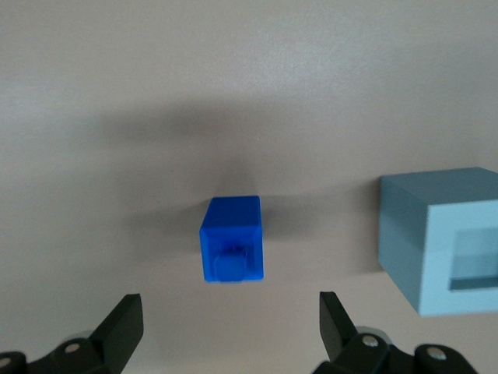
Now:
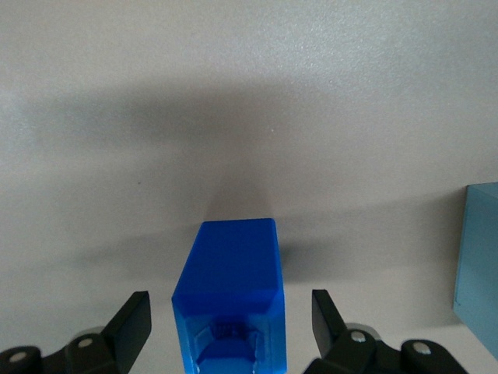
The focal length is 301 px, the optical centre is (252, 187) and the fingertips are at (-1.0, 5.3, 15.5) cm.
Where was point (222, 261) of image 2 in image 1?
[227, 215]
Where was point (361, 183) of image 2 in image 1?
[314, 173]
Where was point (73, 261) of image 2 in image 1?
[125, 223]
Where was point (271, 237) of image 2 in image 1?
[256, 204]
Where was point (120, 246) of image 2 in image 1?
[157, 213]
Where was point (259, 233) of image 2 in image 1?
[249, 202]
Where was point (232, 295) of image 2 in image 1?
[234, 228]
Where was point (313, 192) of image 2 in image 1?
[284, 178]
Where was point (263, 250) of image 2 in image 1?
[251, 210]
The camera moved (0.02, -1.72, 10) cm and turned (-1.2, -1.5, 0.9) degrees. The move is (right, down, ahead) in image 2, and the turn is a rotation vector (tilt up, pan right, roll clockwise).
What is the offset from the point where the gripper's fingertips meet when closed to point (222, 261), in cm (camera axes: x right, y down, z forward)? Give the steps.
In image 1: (227, 215)
Lens distortion: small
Corrected for the turn = (227, 215) rotated by (1.2, 1.5, -0.9) degrees = (235, 209)
Shift in y = 209 - 261 = -52 px
Pixels from centre = 209 - 187 = 22 px
Depth = (focal length * move down - pixels from centre * move ahead) / shift = (301 * (-1.72) - 22 * 10) / (-52) = (-517.72 - 220) / (-52) = -737.72 / (-52) = 14.2 cm
Right of the camera = (x - centre x) * depth / focal length = (222 - 252) * 14.2 / 301 = -1.4 cm
Down from the camera = (y - centre y) * depth / focal length = (261 - 187) * 14.2 / 301 = 3.5 cm
Offset = (right, down, depth) - fingertips = (-1.4, 3.5, 14.2) - (-1.0, 5.3, 15.5) = (-0.4, -1.8, -1.3) cm
Is that point where the fingertips would close? no
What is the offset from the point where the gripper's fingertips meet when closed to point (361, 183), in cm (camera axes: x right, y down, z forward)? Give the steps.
In image 1: (314, 173)
Lens distortion: small
Corrected for the turn = (314, 173) rotated by (1.2, 1.5, -0.9) degrees = (322, 166)
Shift in x = 322 - 361 = -39 px
Pixels from centre = 322 - 252 = 70 px
Depth = (focal length * move right - pixels from centre * move ahead) / shift = (301 * 0.02 - 70 * 10) / (-39) = (6.02 - 700) / (-39) = -693.98 / (-39) = 17.8 cm
Right of the camera = (x - centre x) * depth / focal length = (361 - 252) * 17.8 / 301 = 6.4 cm
Down from the camera = (y - centre y) * depth / focal length = (183 - 187) * 17.8 / 301 = -0.2 cm
Offset = (right, down, depth) - fingertips = (6.4, -0.2, 17.8) - (-1.0, 5.3, 15.5) = (7.4, -5.5, 2.3) cm
Is that point where the fingertips would close? no
